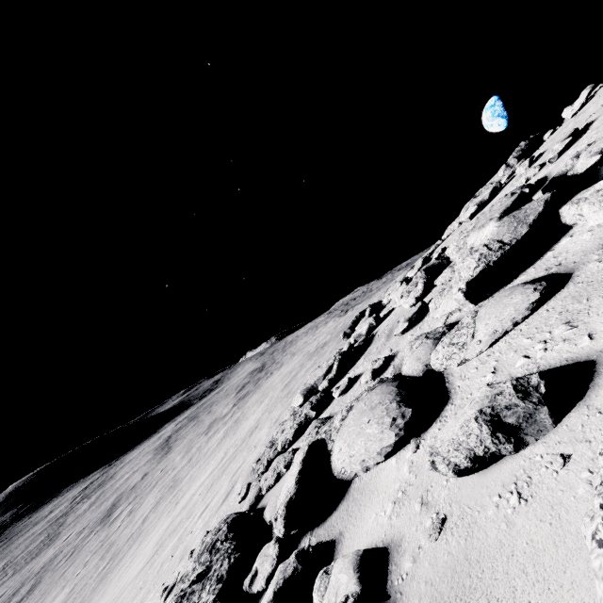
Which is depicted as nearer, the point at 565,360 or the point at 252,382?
the point at 565,360

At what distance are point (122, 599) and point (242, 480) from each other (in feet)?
22.2

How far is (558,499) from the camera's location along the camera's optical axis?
112cm

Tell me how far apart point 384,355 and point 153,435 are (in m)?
81.9

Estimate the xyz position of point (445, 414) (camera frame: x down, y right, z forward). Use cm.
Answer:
(82, 105, 221)

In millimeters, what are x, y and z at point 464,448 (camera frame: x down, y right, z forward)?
(748, 830, 1530)

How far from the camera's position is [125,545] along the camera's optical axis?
1689cm

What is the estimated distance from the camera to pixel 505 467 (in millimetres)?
1421

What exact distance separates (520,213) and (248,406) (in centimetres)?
2678

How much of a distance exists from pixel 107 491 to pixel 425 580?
5175 cm

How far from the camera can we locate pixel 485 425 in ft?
4.84

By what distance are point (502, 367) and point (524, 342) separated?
0.23 metres

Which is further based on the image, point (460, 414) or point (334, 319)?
point (334, 319)

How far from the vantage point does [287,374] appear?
25.3 meters

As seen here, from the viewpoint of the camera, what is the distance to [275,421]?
36.3 feet

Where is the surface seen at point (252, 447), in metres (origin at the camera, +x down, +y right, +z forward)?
(5.24, -1.78, 10.85)

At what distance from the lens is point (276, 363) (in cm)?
4638

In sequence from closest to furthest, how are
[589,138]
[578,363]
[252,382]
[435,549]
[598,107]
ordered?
[435,549] → [578,363] → [589,138] → [598,107] → [252,382]

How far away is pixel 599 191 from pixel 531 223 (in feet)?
1.61

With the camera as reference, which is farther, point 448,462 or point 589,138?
point 589,138

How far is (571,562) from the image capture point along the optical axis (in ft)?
3.12

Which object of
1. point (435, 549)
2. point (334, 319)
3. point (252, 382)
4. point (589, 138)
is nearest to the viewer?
point (435, 549)

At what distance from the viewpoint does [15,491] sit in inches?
2943
